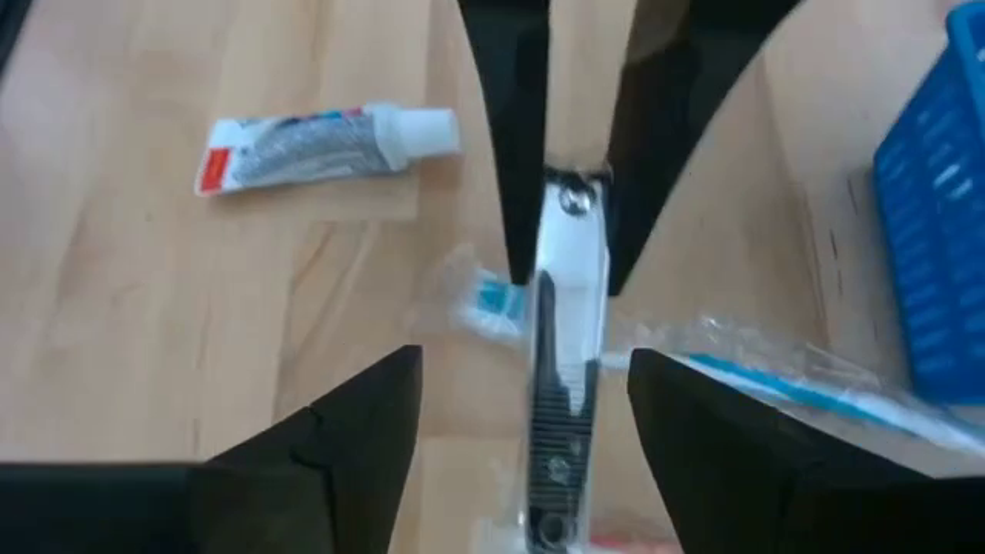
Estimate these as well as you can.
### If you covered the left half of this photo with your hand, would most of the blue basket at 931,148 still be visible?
yes

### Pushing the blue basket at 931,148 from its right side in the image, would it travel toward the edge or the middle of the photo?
the middle

